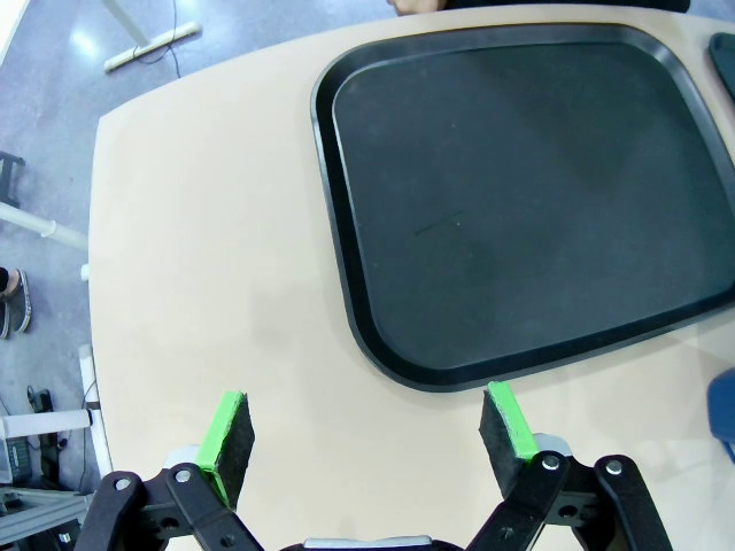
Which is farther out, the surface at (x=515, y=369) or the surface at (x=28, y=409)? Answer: surface at (x=28, y=409)
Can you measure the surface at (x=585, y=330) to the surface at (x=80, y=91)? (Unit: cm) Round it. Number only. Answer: 210
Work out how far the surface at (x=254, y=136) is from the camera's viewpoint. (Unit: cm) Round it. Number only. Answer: 30
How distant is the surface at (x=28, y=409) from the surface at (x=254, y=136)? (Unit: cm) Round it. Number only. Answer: 165
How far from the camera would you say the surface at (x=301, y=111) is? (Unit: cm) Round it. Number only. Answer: 30
